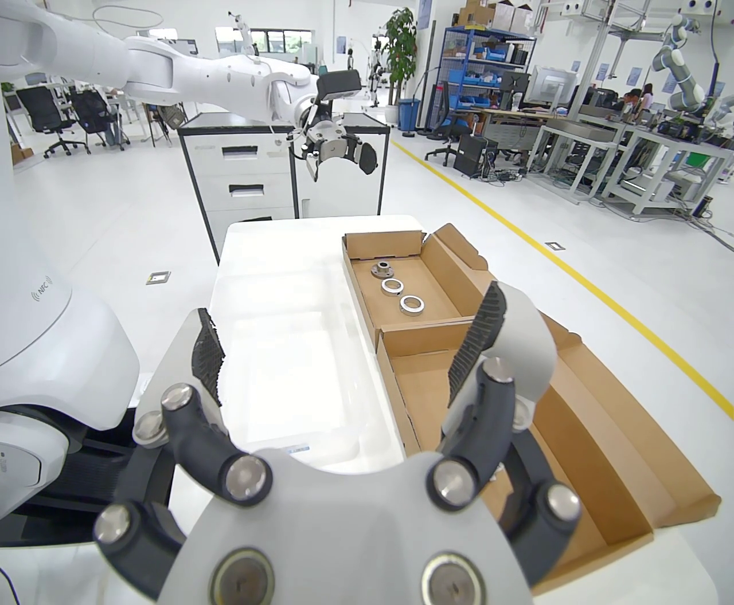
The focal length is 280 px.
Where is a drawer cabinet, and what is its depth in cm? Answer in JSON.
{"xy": [248, 172], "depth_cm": 103.7}
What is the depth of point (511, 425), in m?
0.069
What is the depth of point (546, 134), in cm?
355.8
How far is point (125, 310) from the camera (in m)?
1.423
